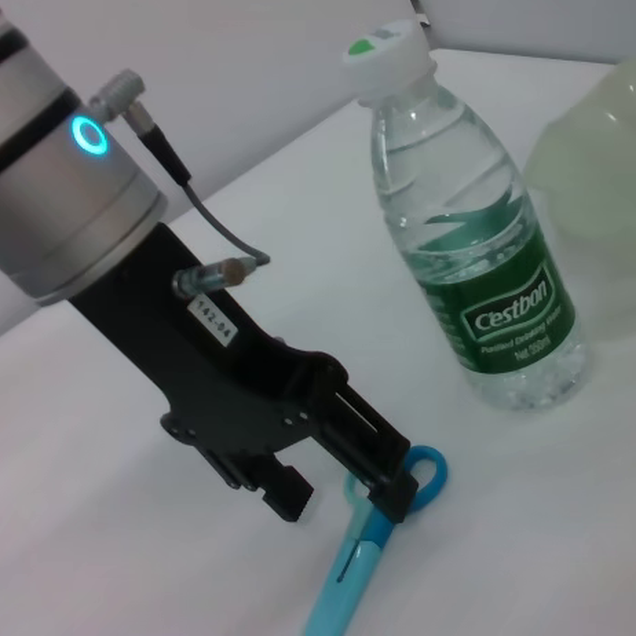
1. Is the bottle cap at column 386, row 61 wider than 70 millimetres in width?
A: Yes
B: No
B: No
2. What vertical direction in the picture is the scissors from the bottle cap at column 386, row 61, up or down?
A: up
B: down
B: down
